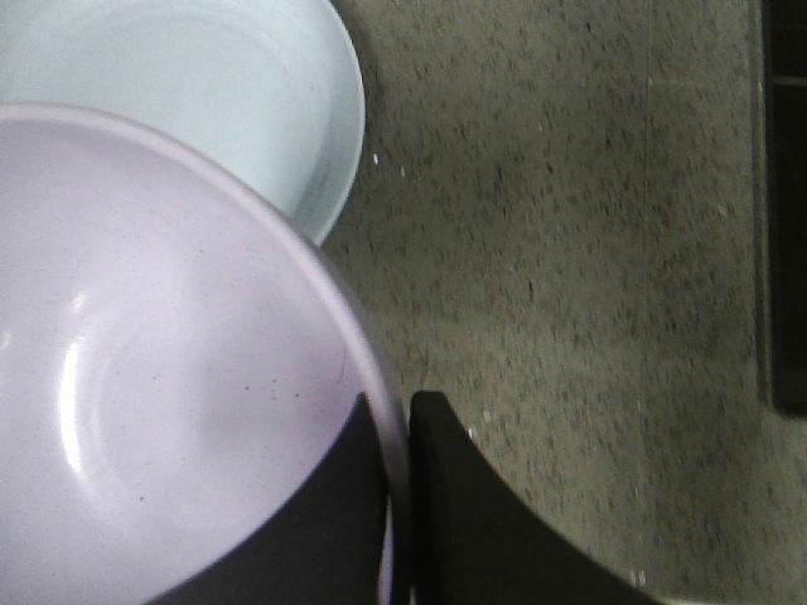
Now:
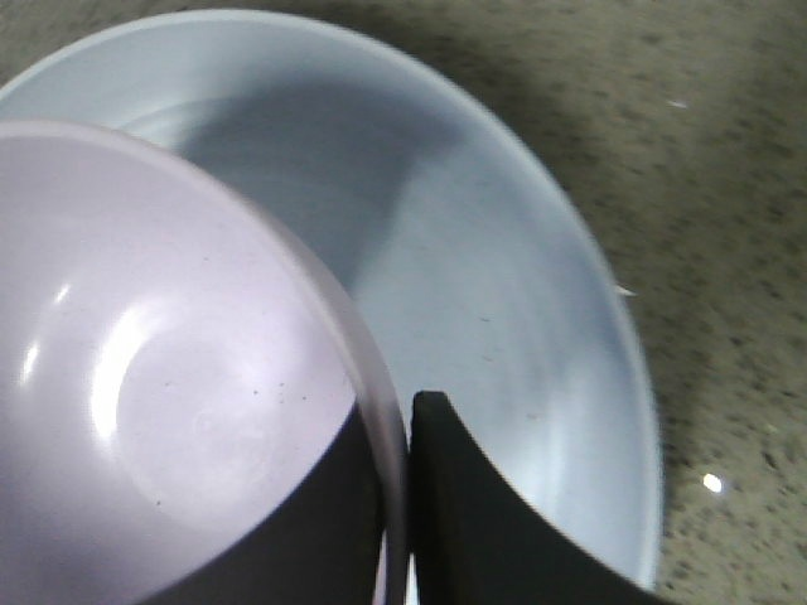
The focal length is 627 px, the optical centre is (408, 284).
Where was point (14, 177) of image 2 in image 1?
out of view
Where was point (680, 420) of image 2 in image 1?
[369, 67]
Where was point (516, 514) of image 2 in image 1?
on the gripper
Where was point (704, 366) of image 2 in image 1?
[373, 42]
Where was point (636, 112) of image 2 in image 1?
out of view
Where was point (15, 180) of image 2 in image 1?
out of view
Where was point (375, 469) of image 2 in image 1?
on the gripper
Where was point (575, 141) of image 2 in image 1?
out of view
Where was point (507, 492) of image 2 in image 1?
on the gripper
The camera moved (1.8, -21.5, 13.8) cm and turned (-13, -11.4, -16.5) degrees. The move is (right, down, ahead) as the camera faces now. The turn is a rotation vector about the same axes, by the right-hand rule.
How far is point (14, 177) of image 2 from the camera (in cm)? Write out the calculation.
Same point in image 1: out of view, so can't triangulate
Estimated depth ≈ 12.3 cm
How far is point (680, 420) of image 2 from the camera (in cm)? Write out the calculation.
Same point in image 1: (369, 67)
Lens distortion: small
Corrected for the turn = (369, 67) rotated by (13, 11.4, 16.5) degrees = (591, -97)
Parallax in y = -97 − 420 = -517 px
Pixels from centre = -97 − 284 = -381 px
Depth = (focal length × move down − pixels from centre × move ahead) / parallax = (627 × (-21.5) − (-381) × 13.8) / (-517) = (-13480.5 − (-5257.8)) / (-517) = -8222.7 / (-517) = 15.9 cm
